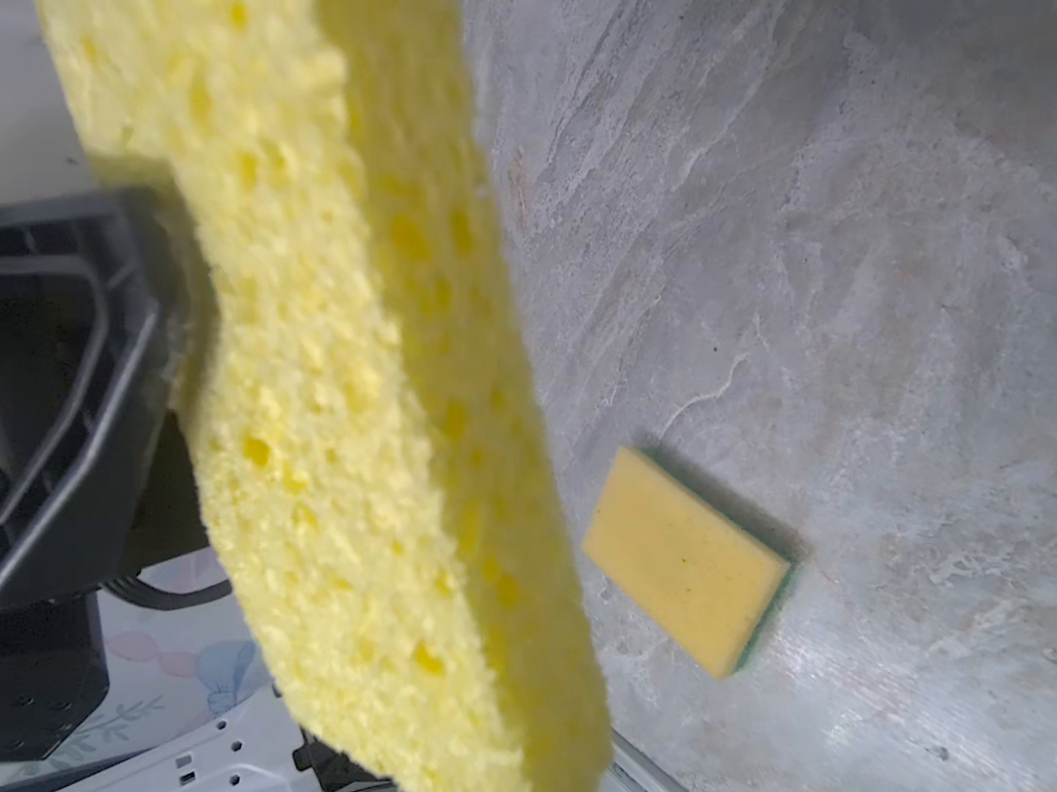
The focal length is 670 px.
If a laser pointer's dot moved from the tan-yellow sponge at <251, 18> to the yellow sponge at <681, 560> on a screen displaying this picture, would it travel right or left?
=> right
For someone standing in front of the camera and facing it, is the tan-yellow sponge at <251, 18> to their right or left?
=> right
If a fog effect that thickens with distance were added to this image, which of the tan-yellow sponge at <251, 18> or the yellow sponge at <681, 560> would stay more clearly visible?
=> the tan-yellow sponge
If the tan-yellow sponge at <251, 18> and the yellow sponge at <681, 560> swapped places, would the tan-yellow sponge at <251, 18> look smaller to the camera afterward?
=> yes
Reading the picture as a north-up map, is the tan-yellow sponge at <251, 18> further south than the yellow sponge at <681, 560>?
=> no
